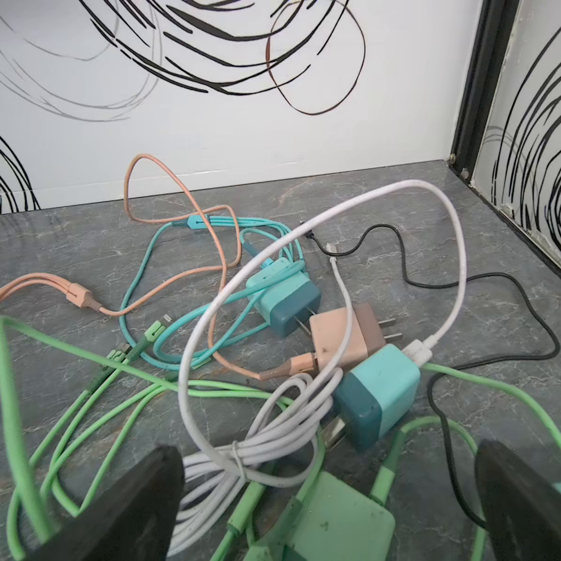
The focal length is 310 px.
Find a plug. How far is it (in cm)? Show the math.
Position in the image: (376, 390)
Edge pixels: (327, 444), (409, 358)
Size in pixels = sqrt((409 - 327)^2 + (444 - 358)^2) = 119 px
Real size ≈ 6.2 cm
Distance from the camera = focal length * real size / size in pixels = 310 * 6.2 / 119 = 16.2 cm
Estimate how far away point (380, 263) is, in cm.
29.5
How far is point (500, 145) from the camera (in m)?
0.421
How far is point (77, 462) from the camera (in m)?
0.184
